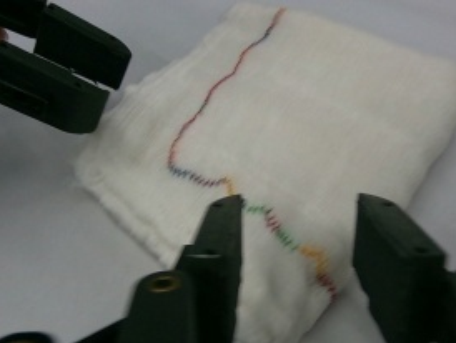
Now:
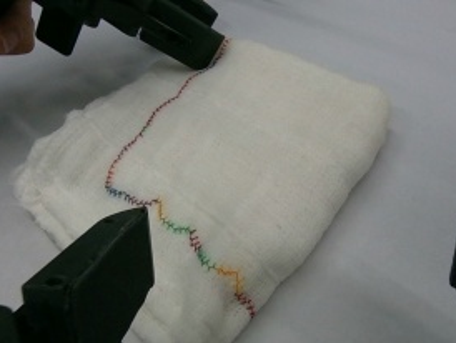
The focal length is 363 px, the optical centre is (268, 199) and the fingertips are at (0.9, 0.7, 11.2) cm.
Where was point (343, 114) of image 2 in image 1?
[418, 90]
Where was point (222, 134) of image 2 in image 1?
[288, 111]
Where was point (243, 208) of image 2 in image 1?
[321, 188]
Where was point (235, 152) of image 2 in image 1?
[305, 130]
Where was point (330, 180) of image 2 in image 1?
[409, 159]
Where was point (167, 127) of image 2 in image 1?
[228, 104]
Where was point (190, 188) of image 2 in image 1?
[261, 168]
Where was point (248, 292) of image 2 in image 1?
[331, 273]
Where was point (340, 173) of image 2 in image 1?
[419, 152]
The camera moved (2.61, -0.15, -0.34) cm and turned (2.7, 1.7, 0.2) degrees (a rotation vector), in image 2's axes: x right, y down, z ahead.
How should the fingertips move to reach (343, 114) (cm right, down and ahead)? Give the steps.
Same point in image 1: (418, 90)
Lens distortion: small
With the camera's turn undone = (418, 90) rotated by (-2.7, -1.7, -0.2) degrees = (403, 109)
Shift in x = 403 - 343 = 60 px
Pixels from centre = 403 - 268 = 135 px
Depth = (focal length * move right - pixels from centre * move ahead) / shift = (363 * 2.61 - 135 * (-0.34)) / 60 = (947.43 - (-45.9)) / 60 = 993.33 / 60 = 16.6 cm
Right of the camera = (x - centre x) * depth / focal length = (343 - 268) * 16.6 / 363 = 3.4 cm
Down from the camera = (y - centre y) * depth / focal length = (114 - 199) * 16.6 / 363 = -3.9 cm
Offset = (right, down, depth) - fingertips = (3.4, -3.9, 16.6) - (0.9, 0.7, 11.2) = (2.5, -4.6, 5.4) cm
Would closing now pinch that exact spot? no
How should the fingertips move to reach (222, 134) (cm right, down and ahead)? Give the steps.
Same point in image 1: (288, 111)
Lens distortion: small
With the camera's turn undone = (288, 111) rotated by (-2.7, -1.7, -0.2) degrees = (277, 129)
Shift in x = 277 - 222 = 55 px
Pixels from centre = 277 - 268 = 9 px
Depth = (focal length * move right - pixels from centre * move ahead) / shift = (363 * 2.61 - 9 * (-0.34)) / 55 = (947.43 - (-3.06)) / 55 = 950.49 / 55 = 17.3 cm
Right of the camera = (x - centre x) * depth / focal length = (222 - 268) * 17.3 / 363 = -2.2 cm
Down from the camera = (y - centre y) * depth / focal length = (134 - 199) * 17.3 / 363 = -3.1 cm
Offset = (right, down, depth) - fingertips = (-2.2, -3.1, 17.3) - (0.9, 0.7, 11.2) = (-3.1, -3.8, 6.1) cm
Would closing now pinch that exact spot? no
